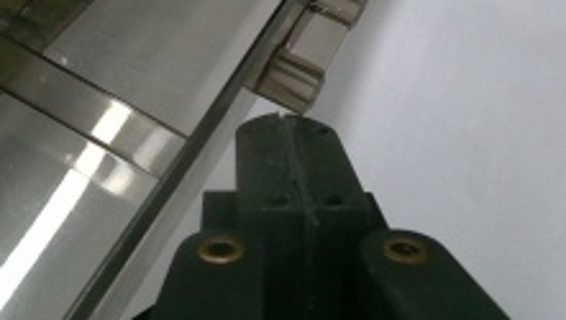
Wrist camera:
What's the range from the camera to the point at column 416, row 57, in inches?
~7.2 inches
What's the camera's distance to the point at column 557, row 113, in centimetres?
~18.4 centimetres
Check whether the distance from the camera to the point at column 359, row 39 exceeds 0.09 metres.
Yes
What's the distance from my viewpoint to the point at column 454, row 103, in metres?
~0.177 metres
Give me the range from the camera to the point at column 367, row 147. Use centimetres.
~16.1 centimetres
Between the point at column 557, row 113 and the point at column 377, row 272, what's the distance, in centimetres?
~14.1 centimetres
